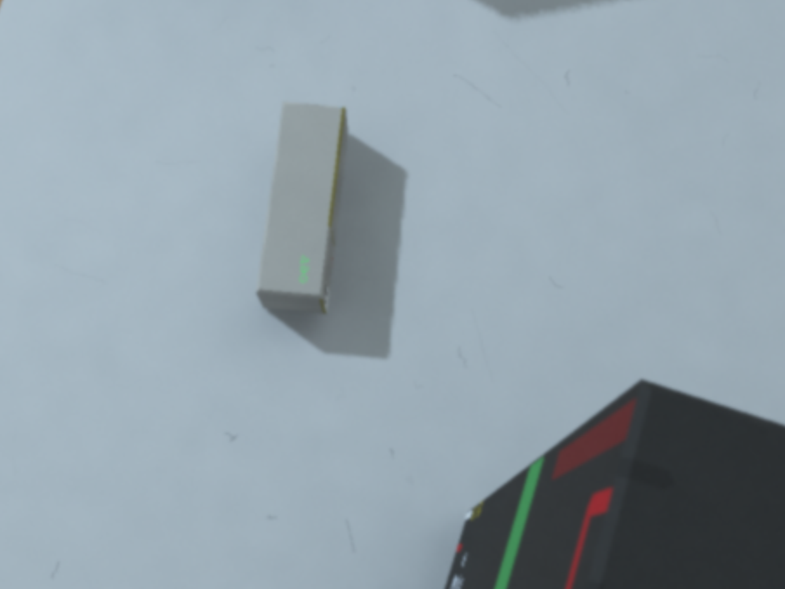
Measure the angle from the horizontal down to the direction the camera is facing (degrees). 74°
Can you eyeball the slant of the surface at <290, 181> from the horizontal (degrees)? 0°
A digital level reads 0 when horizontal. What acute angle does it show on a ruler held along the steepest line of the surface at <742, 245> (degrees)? 0°
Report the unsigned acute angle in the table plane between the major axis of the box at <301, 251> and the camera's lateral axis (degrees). 85°
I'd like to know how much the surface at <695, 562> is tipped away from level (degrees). 0°
